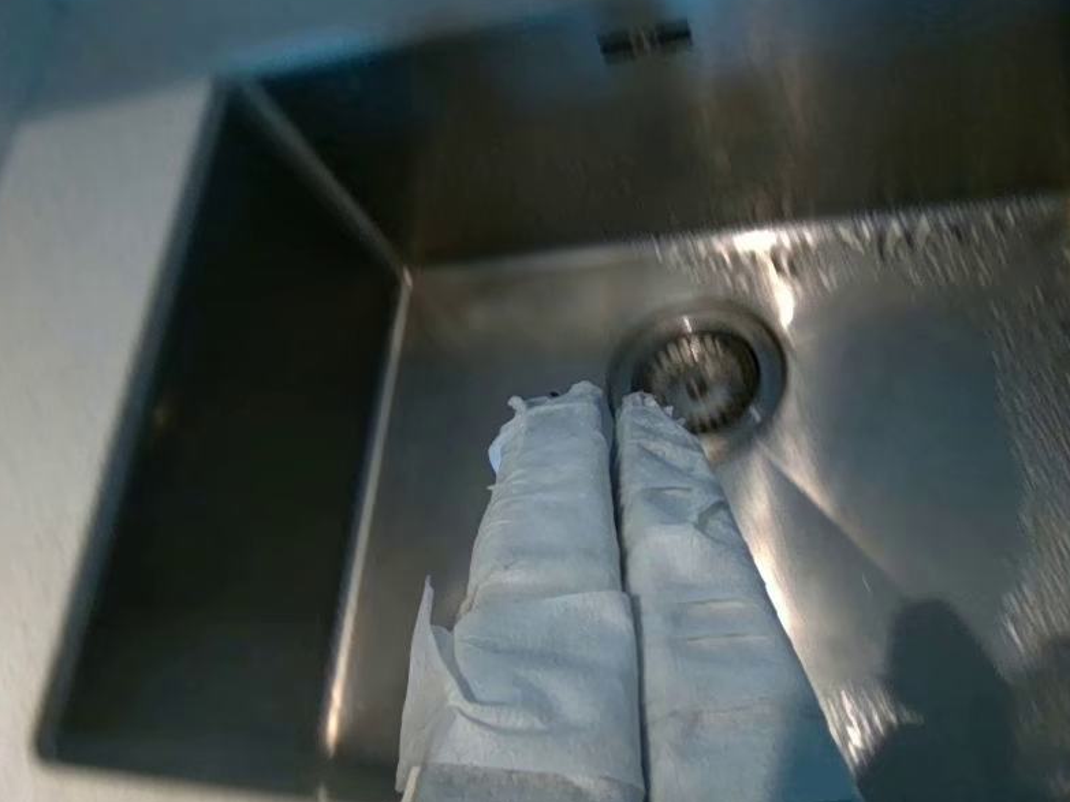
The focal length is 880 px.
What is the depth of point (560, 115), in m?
0.518
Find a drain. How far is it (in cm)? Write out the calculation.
Pixel: (697, 357)
Edge pixels: (635, 333), (778, 397)
Size in the image = sqrt((778 - 635)**2 + (397 - 333)**2) = 157 px
Actual size ~ 10.4 cm
Distance from the camera = focal length * actual size / size in the image = 880 * 10.4 / 157 = 58.3 cm
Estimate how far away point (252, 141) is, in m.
0.533
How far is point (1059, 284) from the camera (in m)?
0.498
